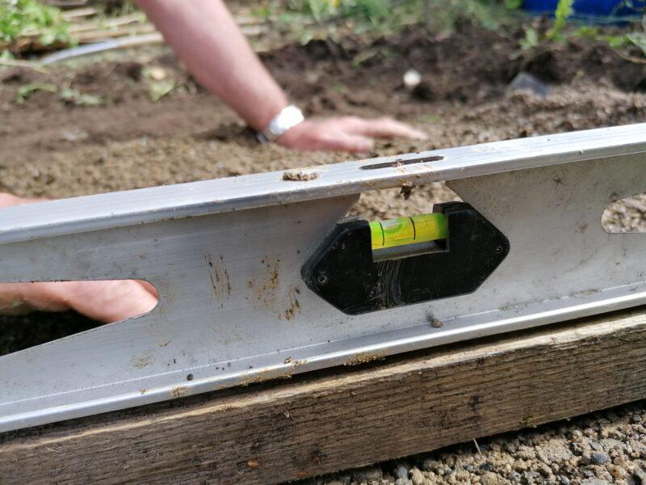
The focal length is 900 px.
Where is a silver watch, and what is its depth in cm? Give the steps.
Pixel: (281, 124)
Edge pixels: (258, 141), (299, 110)
Apparent size = sqrt((299 - 258)**2 + (141 - 110)**2) = 51 px
Physical size ~ 6.0 cm
Distance = focal length * physical size / apparent size = 900 * 6.0 / 51 = 105.9 cm
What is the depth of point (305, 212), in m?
0.664
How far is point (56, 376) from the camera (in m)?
0.670
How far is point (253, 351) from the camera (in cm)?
69.2
